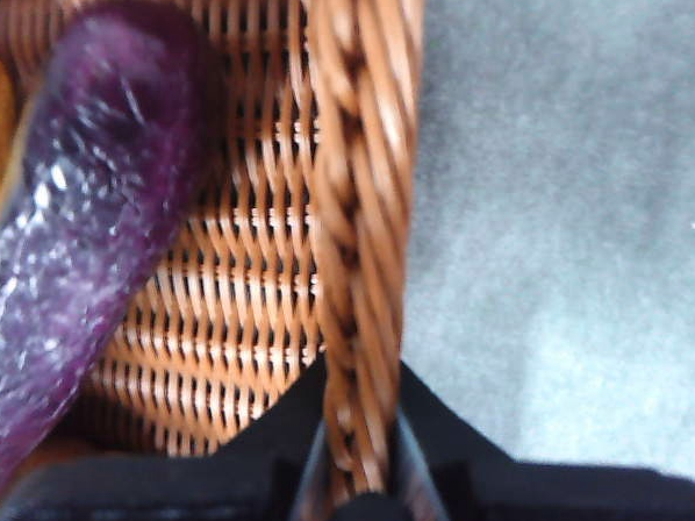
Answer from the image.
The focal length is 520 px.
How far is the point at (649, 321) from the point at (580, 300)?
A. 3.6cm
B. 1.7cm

B. 1.7cm

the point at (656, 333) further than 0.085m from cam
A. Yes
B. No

A. Yes

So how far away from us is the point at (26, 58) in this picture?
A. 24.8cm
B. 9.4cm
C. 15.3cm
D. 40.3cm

C. 15.3cm

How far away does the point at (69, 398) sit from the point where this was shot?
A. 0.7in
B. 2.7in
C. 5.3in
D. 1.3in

C. 5.3in

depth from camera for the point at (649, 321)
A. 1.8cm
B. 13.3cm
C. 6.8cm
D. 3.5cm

B. 13.3cm

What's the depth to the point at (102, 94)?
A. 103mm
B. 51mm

A. 103mm

